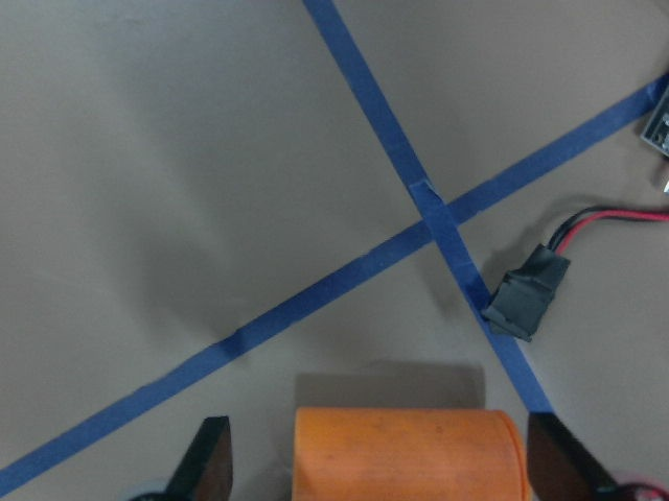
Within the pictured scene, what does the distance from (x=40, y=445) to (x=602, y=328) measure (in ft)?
0.778

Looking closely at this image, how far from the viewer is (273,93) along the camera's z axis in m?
0.185

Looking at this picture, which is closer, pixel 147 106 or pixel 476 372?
pixel 147 106

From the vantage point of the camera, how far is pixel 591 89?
0.629ft

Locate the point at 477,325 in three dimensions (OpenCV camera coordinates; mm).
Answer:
(58, 30, 201)

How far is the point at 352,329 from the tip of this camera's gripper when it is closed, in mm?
46

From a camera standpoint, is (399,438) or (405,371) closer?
(399,438)

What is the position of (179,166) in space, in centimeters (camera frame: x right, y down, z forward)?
(-6.1, -3.3, 18.6)

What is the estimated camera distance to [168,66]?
0.182m

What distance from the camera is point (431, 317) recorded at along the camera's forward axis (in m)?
0.199

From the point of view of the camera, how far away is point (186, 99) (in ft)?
0.602

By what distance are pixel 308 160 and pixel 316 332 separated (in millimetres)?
69

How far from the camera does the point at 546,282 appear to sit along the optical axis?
0.181 m

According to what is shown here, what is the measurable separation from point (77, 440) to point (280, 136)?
5.82 inches

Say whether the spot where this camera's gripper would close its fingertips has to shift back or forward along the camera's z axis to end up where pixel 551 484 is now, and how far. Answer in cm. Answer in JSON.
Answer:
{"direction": "back", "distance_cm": 3.2}

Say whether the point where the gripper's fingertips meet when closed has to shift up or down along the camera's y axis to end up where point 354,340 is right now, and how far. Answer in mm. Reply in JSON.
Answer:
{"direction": "up", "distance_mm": 21}

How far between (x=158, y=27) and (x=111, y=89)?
29mm

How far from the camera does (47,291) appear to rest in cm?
18.8

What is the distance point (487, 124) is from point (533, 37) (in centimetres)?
3.8

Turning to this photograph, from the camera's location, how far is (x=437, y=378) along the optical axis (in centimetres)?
20.3

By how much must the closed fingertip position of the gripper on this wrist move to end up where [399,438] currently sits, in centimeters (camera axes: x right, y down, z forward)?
(0.8, 0.5, 0.1)

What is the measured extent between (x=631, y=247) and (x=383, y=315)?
0.107m

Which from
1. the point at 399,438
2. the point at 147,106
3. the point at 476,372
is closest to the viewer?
the point at 399,438

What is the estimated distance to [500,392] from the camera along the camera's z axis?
205mm

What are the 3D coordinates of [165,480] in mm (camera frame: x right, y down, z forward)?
(-71, 95, 200)

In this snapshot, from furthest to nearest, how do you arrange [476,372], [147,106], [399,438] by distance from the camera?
[476,372] → [147,106] → [399,438]
